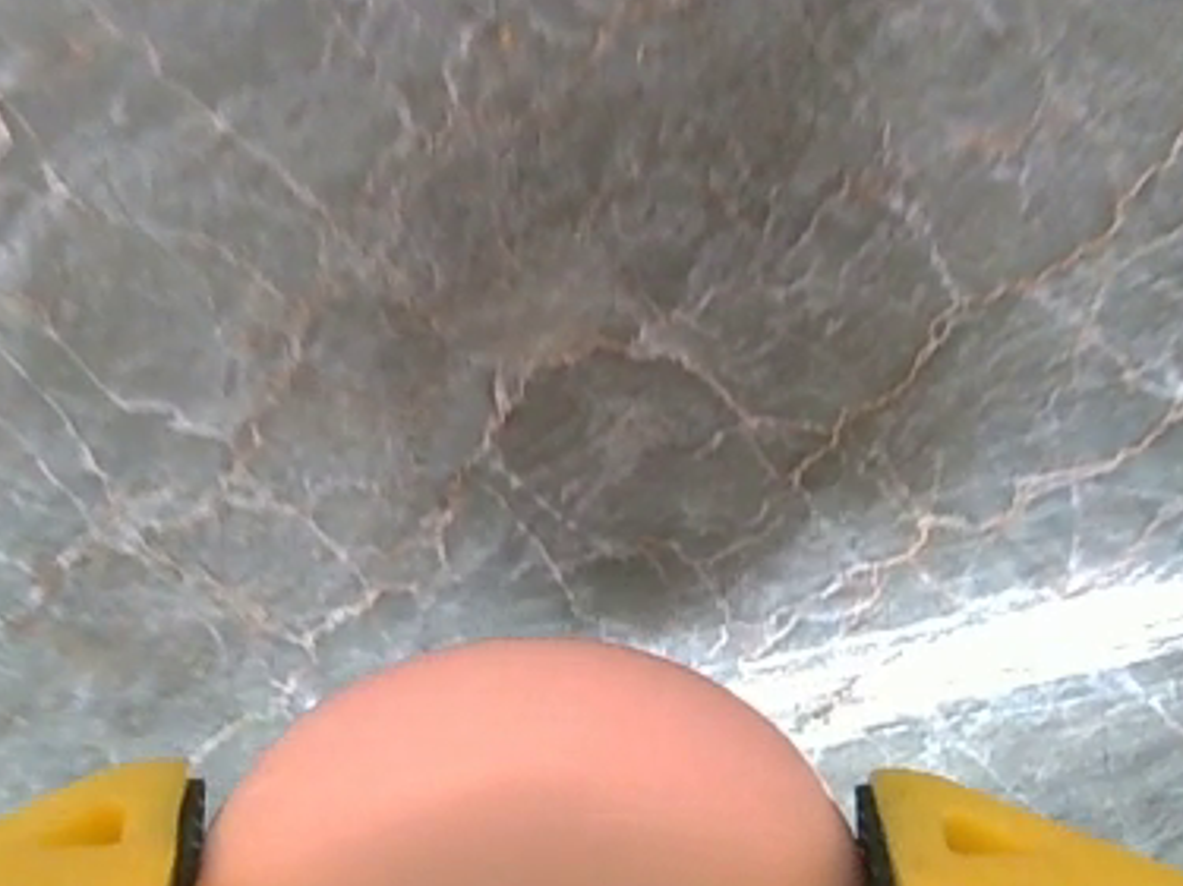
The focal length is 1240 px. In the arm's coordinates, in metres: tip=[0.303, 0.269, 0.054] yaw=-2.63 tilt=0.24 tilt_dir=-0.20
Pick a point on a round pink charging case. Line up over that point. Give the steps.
Round pink charging case: pixel (518, 874)
Where the gripper would land: (553, 838)
Offset right in the picture ≈ 0.001 m
Offset up in the picture ≈ 0.012 m (as if seen from straight overhead; perspective puts the point's pixel below the landing spot)
Picture right, in the arm's axes = (cos(yaw), sin(yaw)) = (cos(-2.63), sin(-2.63)) = (-0.872, -0.490)
Picture up, in the arm's axes = (-sin(yaw), cos(yaw)) = (0.490, -0.872)
Move = offset right × picture right + offset up × picture up = 0.001 × (-0.872, -0.490) + 0.012 × (0.490, -0.872) = (0.005, -0.011) m
Target = tip + move = (0.303, 0.269) + (0.005, -0.011) = (0.308, 0.258) m
Distance to move = √(0.005² + (-0.011)²) = 0.012 m
Lined up already (within 0.02 m)? 0.012 < 0.02, so yes
